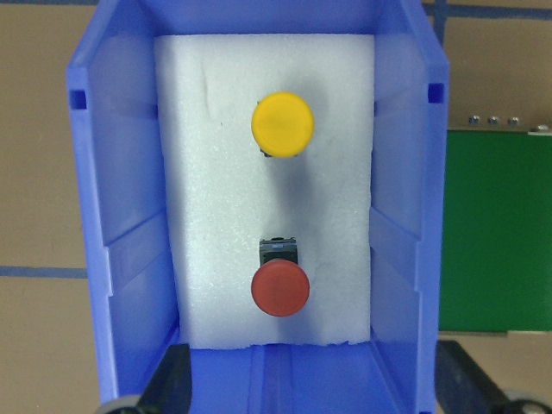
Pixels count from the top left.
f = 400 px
**how much do we shift the wrist sideways to center the fingers on the red button at pixel (280, 286)**
Left by 0.5 inches.

**how much left or right till im lined up with the yellow button at pixel (282, 121)**
Left by 0.4 inches.

**What's the forward offset of the red button at pixel (280, 286) from the fingertips along the tool axis?
[A] 6.7 inches [B] 3.9 inches [C] 20.1 inches [D] 11.6 inches**
[B]

